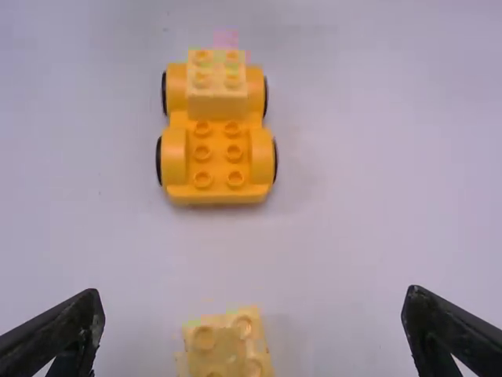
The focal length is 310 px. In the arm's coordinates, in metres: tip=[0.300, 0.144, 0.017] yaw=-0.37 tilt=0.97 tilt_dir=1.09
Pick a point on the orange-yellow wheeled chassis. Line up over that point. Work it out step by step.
Orange-yellow wheeled chassis: pixel (218, 161)
Going straight down, the gripper lands at: (241, 320)
Error right in the image ~ -0.013 m
Error up in the image ~ 0.077 m
Image right, in the arm's axes = (cos(yaw), sin(yaw)) = (cos(-0.37), sin(-0.37)) = (0.932, -0.362)
Image up, in the arm's axes = (-sin(yaw), cos(yaw)) = (0.362, 0.932)
Move = error right * image right + error up * image up = -0.013 * (0.932, -0.362) + 0.077 * (0.362, 0.932) = (0.016, 0.076) m
New position = tip + move = (0.300, 0.144) + (0.016, 0.076) = (0.316, 0.220) m
Distance to move = sqrt(0.016**2 + 0.076**2) = 0.078 m
Already lined up (within 0.02 m)? 0.078 >= 0.02, so no
